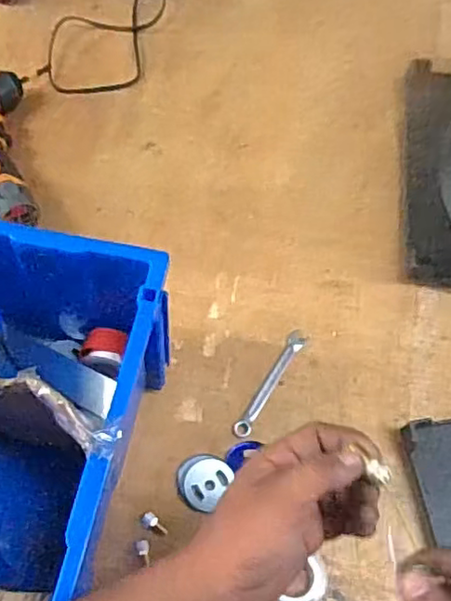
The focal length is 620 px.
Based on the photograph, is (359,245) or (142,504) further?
(359,245)

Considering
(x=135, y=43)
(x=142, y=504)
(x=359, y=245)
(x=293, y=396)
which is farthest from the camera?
(x=135, y=43)

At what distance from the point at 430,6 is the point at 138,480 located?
2.477 feet

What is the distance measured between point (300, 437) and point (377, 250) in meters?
0.419

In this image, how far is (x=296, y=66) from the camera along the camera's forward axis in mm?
893

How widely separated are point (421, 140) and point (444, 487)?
1.419 feet

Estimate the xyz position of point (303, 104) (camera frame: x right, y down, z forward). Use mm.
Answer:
(94, -236, 866)

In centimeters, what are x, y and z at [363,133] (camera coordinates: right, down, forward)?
(16.5, -19.4, 84.1)

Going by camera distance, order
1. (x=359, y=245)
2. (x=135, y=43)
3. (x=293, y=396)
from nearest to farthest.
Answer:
(x=293, y=396) < (x=359, y=245) < (x=135, y=43)

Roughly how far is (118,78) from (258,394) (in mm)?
467

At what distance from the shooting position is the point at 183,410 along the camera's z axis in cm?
63.0

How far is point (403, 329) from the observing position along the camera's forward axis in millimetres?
696

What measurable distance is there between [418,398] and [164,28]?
0.591 m

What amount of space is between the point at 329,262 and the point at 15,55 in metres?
0.523

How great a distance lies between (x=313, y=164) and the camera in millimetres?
817

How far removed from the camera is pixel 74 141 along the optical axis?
0.789 meters

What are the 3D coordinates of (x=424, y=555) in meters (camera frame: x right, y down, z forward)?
(0.120, 0.155, 0.362)

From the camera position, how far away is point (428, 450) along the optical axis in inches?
23.39

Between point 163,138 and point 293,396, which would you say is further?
point 163,138

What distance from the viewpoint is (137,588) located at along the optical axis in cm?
33.4

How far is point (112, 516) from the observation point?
56.5 cm

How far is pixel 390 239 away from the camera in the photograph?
0.760m

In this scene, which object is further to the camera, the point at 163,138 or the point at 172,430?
the point at 163,138
